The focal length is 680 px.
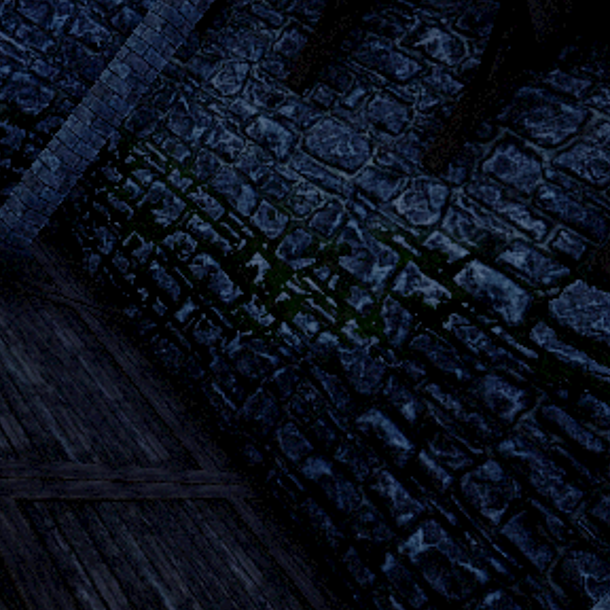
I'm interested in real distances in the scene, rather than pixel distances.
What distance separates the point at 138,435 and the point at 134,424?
0.55ft

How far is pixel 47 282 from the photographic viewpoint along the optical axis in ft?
26.3

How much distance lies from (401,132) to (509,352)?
283cm

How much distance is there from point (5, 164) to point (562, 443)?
7946 millimetres

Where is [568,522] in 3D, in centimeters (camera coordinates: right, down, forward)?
(216, 177, 635)

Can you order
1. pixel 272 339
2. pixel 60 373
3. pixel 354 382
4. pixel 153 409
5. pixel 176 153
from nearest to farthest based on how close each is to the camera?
pixel 60 373 < pixel 153 409 < pixel 354 382 < pixel 272 339 < pixel 176 153

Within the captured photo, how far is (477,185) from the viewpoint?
7637mm

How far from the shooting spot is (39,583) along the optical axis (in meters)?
3.78

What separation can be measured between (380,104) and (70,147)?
3.82 m

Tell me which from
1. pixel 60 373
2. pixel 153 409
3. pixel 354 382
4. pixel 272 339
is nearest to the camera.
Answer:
pixel 60 373

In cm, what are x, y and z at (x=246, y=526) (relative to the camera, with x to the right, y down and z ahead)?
(-58, 198, 646)

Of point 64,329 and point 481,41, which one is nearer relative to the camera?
point 64,329

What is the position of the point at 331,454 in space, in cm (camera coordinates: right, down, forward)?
(22, 151, 742)

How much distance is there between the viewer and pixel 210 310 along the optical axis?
866 cm

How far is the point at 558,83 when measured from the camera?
24.7 feet

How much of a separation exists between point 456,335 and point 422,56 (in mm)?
3450

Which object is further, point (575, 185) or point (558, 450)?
point (575, 185)

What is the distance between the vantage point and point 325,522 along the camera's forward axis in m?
7.17

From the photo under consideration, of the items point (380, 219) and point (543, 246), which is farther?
point (380, 219)

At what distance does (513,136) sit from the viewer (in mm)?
7596

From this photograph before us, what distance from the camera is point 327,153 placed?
8483 mm

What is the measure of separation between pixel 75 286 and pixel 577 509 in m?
6.10

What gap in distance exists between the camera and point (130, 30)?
9.48 m
